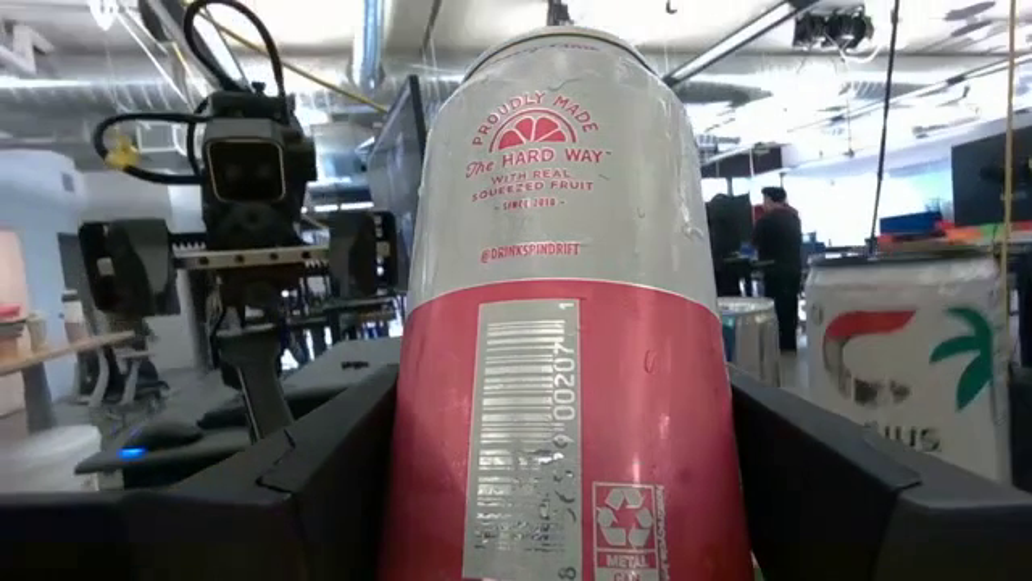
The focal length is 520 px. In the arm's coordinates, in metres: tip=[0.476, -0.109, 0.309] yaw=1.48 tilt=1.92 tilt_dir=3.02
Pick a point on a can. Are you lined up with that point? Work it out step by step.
Can: at (565, 325)
Where the gripper would land if it went straight down: (562, 381)
Gap right in the image ~ 0.000 m
Gap up in the image ~ -0.028 m (measured parallel to the ground, though from here the point appears above the landing spot)
Image right, in the arm's axes = (cos(yaw), sin(yaw)) = (cos(1.48), sin(1.48)) = (0.091, 0.996)
Image up, in the arm's axes = (-sin(yaw), cos(yaw)) = (-0.996, 0.091)
Move = gap right * image right + gap up * image up = 0.000 * (0.091, 0.996) + (-0.028) * (-0.996, 0.091) = (0.028, -0.003) m
Target = tip + move = (0.476, -0.109) + (0.028, -0.003) = (0.504, -0.112) m
Distance to move = sqrt(0.028**2 + (-0.003)**2) = 0.028 m
Lined up (within 0.02 m)? 0.028 >= 0.02, so no
